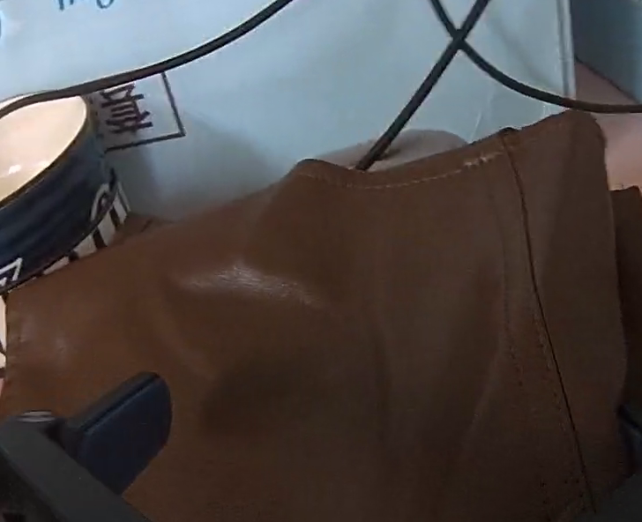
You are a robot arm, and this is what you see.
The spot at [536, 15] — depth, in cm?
around 23.3cm
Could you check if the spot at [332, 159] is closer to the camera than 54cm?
yes
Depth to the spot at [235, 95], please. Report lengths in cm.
around 27.3cm
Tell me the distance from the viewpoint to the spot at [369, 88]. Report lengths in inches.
around 10.4in
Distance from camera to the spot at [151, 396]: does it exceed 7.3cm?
yes
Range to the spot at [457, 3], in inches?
around 9.2in
